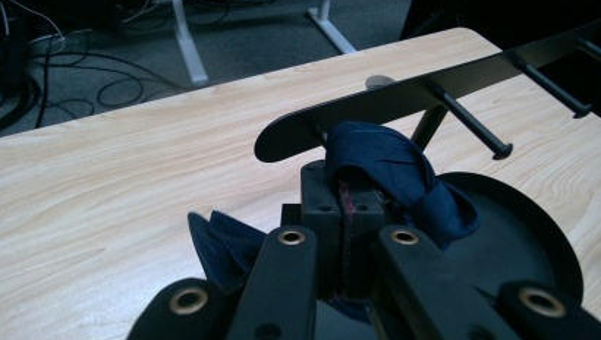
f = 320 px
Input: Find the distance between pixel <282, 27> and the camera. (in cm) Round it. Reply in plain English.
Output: From where the picture was taken, pixel <282, 27> is about 172 cm away.
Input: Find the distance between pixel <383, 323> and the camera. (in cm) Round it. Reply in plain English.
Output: From where the picture was taken, pixel <383, 323> is about 7 cm away.
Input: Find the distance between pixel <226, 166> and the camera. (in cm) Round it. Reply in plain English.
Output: From where the picture was taken, pixel <226, 166> is about 34 cm away.
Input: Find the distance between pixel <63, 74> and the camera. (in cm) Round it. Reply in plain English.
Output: From where the picture was taken, pixel <63, 74> is about 137 cm away.
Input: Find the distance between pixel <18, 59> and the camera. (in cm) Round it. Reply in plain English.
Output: From where the picture was taken, pixel <18, 59> is about 128 cm away.
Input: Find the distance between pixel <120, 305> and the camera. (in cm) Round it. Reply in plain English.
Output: From where the picture was taken, pixel <120, 305> is about 25 cm away.
